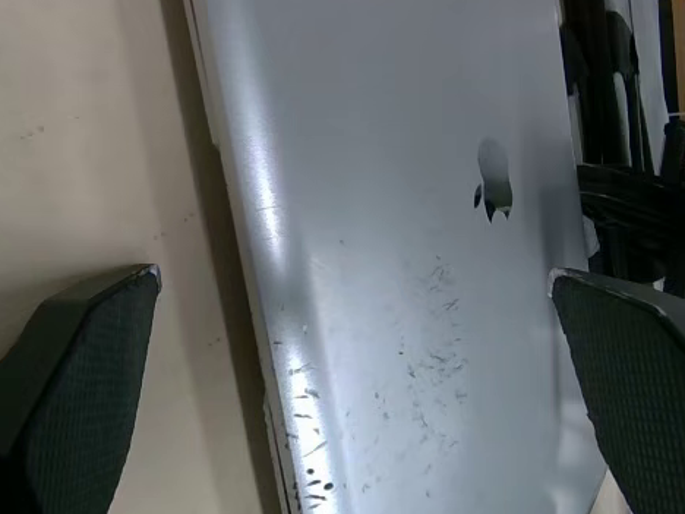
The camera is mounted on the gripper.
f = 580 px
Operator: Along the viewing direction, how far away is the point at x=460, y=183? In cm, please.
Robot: 15.8 cm.
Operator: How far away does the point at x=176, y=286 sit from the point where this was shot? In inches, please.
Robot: 4.0 in.
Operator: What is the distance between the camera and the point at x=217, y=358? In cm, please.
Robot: 10.8 cm.
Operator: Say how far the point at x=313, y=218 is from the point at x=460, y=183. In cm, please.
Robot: 6.2 cm.
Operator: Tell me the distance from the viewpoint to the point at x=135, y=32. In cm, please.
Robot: 9.6 cm.
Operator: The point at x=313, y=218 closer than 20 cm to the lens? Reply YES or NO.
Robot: YES.
